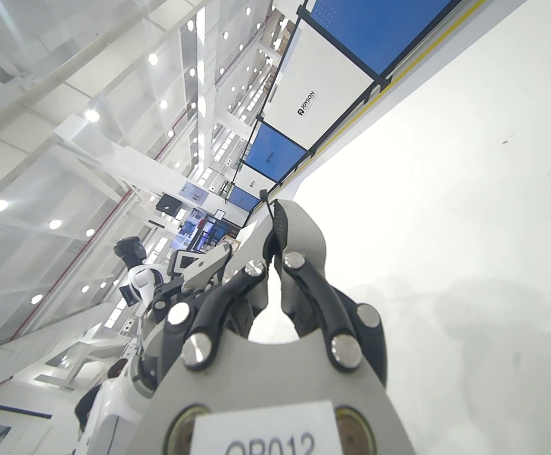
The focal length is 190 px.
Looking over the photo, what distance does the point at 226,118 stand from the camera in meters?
5.587

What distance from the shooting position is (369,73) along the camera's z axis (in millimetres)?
1731

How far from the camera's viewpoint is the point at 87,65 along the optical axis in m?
2.881

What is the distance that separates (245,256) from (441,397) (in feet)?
0.565

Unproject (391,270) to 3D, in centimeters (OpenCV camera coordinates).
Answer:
(11.5, 6.6, 21.8)

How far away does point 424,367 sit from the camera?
5.94 inches

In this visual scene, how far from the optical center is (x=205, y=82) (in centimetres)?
453.4

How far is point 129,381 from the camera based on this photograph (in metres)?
0.191

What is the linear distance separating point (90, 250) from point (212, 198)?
108.80 inches

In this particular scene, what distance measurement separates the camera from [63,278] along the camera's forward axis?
3808 millimetres

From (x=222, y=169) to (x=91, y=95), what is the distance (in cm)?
310.0

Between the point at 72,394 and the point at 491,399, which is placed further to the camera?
the point at 72,394

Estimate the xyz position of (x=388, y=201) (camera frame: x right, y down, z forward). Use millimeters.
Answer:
(141, -16, 274)

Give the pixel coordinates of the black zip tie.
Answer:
(263, 194)

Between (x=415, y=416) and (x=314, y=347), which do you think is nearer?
(x=314, y=347)

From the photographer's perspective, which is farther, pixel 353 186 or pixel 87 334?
pixel 87 334

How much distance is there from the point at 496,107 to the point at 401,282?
21.1cm

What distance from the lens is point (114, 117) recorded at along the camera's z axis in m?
3.618
